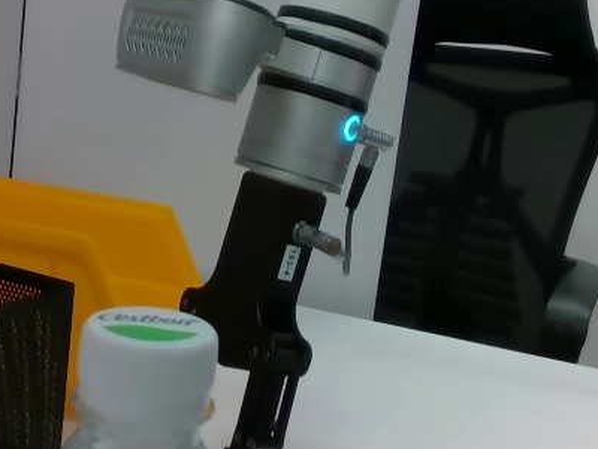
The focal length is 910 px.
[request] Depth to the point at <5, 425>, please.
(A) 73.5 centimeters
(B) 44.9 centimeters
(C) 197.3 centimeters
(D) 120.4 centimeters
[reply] (B)
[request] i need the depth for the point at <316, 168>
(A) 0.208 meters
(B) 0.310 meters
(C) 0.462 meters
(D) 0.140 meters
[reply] (C)
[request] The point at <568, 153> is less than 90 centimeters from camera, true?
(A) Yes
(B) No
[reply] (B)
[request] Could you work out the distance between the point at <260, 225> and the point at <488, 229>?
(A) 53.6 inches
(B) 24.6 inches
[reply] (A)
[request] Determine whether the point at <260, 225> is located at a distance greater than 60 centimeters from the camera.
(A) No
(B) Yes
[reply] (A)
